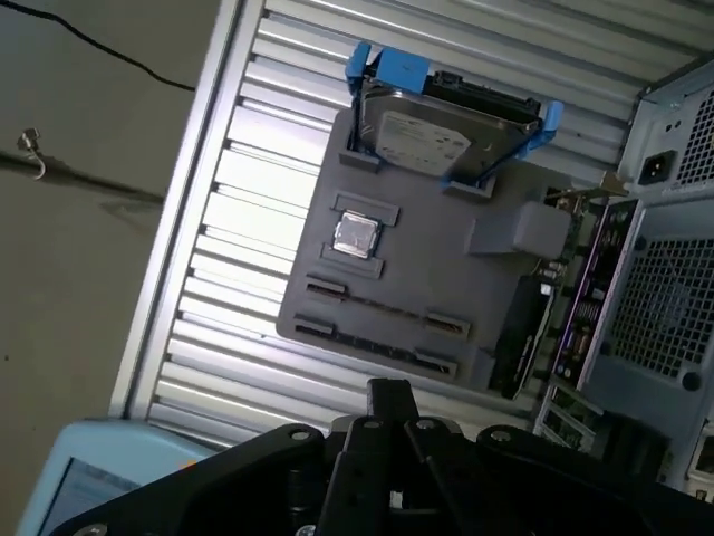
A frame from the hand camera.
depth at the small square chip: 0.374 m
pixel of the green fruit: not in frame
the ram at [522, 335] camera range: 0.323 m
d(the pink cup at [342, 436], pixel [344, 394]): not found
